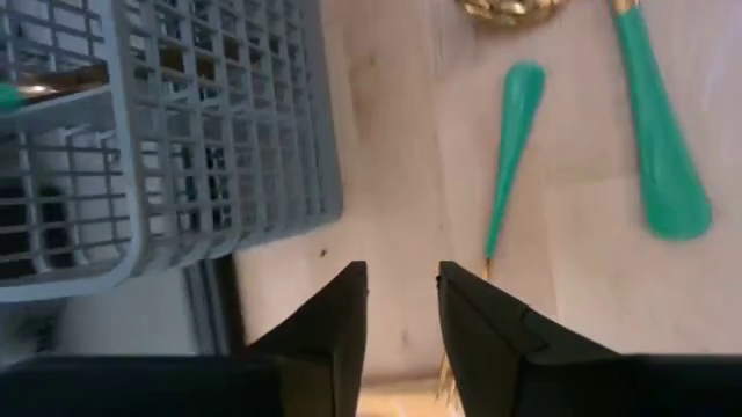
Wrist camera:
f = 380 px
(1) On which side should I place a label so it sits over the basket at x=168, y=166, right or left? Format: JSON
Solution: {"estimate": "left"}
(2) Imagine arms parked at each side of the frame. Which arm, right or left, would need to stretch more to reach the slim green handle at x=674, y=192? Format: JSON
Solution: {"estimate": "left"}
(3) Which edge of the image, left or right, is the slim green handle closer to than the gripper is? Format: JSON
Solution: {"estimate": "right"}
